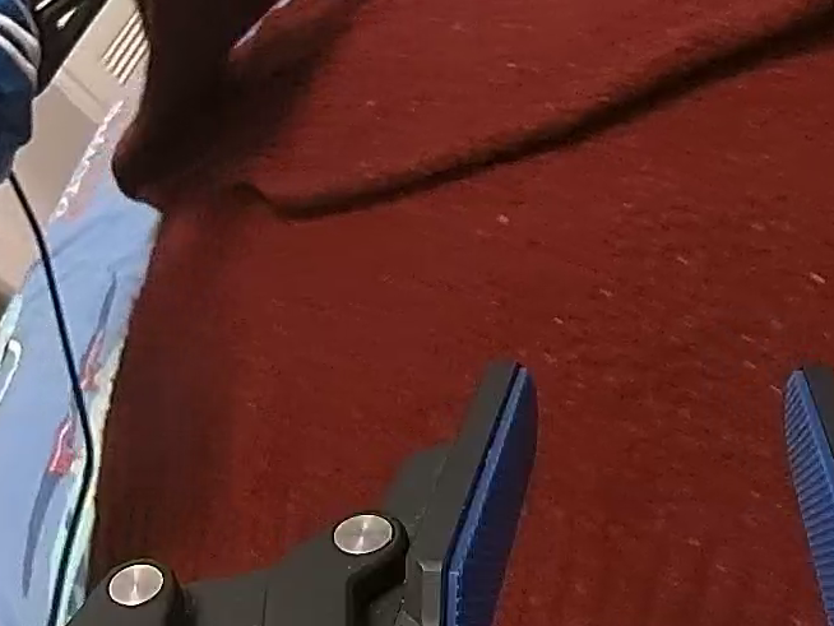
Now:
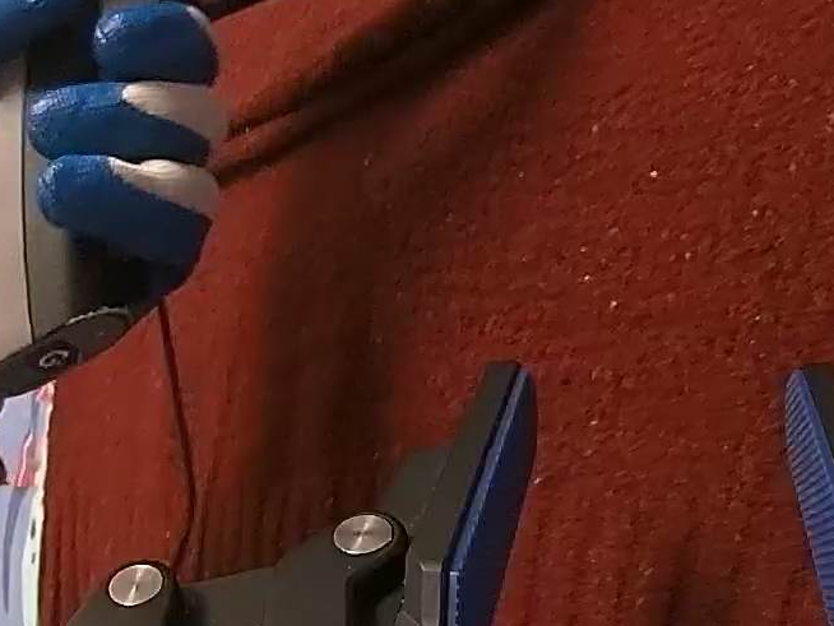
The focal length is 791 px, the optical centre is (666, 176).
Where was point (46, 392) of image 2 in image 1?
[97, 384]
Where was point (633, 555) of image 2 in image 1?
[789, 610]
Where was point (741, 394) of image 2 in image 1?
out of view
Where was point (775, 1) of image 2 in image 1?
out of view
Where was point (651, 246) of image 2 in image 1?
[815, 344]
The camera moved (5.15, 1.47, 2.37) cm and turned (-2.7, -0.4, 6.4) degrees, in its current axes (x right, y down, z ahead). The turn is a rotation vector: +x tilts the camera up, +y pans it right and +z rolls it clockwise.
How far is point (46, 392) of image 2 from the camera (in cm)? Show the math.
Match in image 1: (97, 384)
Lens distortion: too large to triangulate
Depth ≈ 38.1 cm
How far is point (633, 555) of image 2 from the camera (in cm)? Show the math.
Match in image 1: (789, 610)
Lens distortion: too large to triangulate
Depth ≈ 15.8 cm
